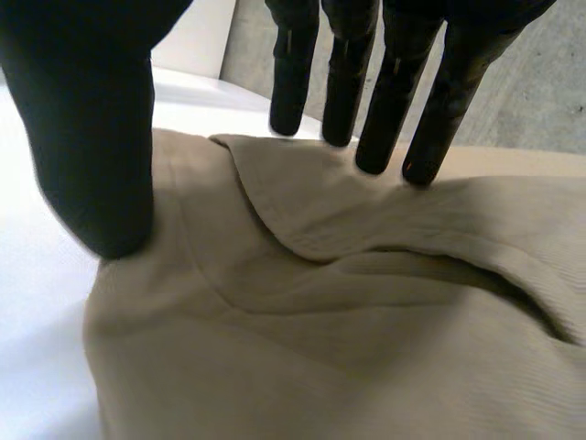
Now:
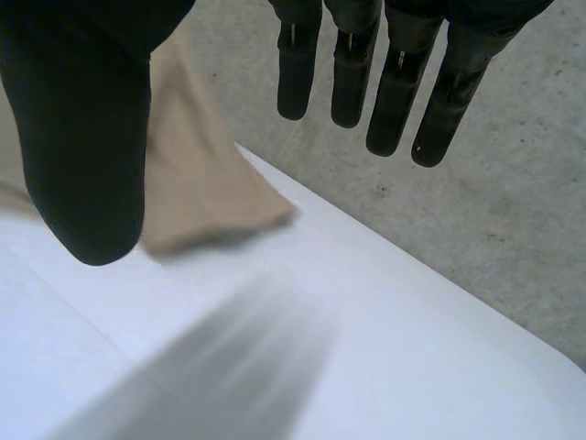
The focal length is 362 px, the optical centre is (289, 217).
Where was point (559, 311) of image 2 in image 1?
out of view
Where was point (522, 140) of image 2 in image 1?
out of view
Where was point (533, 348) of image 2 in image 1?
out of view
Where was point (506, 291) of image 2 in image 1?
out of view
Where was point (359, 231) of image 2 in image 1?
out of view
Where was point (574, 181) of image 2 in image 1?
out of view
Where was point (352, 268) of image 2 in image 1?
out of view
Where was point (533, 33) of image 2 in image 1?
out of view
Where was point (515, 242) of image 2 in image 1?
out of view
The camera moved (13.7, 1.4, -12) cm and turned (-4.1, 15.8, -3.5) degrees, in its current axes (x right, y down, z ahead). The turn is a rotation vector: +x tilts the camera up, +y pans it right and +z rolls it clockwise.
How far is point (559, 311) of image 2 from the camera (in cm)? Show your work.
In image 1: out of view, so can't triangulate
Depth ≈ 60.3 cm
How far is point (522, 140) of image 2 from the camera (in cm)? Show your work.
In image 1: out of view, so can't triangulate
Depth ≈ 57.7 cm
